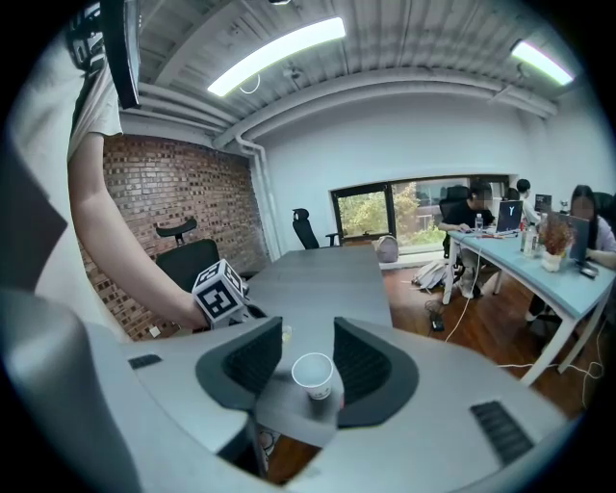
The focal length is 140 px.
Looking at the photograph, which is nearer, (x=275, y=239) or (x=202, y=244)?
(x=202, y=244)

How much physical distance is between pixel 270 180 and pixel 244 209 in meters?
0.674

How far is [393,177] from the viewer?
182.0 cm

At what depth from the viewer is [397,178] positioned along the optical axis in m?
1.802

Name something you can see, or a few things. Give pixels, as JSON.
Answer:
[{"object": "bare forearm", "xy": [105, 222]}]

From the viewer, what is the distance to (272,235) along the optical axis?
2.401 metres

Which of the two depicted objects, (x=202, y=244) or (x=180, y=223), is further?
(x=180, y=223)

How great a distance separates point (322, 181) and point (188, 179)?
185.6cm

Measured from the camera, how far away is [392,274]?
6.372ft

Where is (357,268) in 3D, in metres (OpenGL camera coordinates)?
(0.278, -0.134, -0.791)

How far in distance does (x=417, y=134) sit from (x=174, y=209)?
129.38 inches

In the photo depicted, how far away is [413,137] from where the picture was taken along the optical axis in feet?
5.026

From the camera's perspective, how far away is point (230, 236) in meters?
1.997

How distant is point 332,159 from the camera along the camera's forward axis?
6.525 ft

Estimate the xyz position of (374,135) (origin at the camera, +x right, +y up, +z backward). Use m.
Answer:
(0.960, 1.578, -1.698)

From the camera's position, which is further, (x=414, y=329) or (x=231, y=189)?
(x=231, y=189)

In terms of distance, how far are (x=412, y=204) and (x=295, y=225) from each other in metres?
1.882

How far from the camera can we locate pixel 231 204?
6.693 ft
